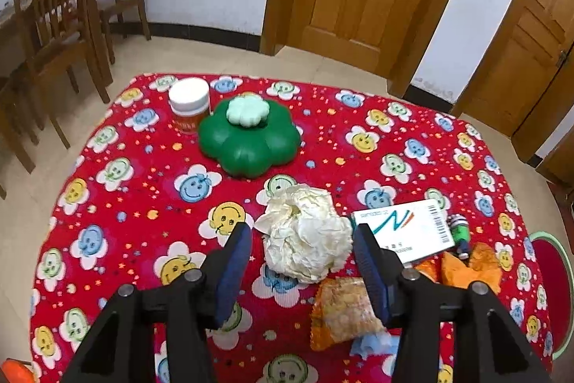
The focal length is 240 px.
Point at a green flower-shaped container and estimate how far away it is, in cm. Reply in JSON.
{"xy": [245, 151], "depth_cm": 19.6}
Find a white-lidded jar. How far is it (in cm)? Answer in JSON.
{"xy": [189, 96], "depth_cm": 19.8}
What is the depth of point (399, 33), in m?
1.315
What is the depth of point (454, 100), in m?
1.355
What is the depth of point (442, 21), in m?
1.013
